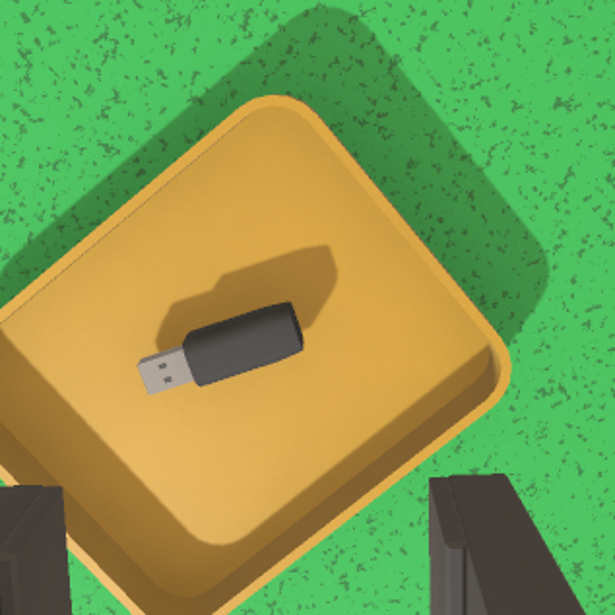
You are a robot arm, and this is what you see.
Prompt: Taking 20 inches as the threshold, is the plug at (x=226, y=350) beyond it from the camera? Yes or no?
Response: no

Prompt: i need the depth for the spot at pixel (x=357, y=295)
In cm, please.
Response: 20.6 centimeters from the camera.

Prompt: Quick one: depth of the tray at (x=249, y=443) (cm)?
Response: About 21.6 centimeters.

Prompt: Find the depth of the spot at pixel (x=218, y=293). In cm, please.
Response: Looks like 20.6 centimeters.

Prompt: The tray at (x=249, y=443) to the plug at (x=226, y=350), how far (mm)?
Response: Straight line: 31 millimeters.

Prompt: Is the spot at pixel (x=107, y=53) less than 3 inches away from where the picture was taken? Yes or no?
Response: no

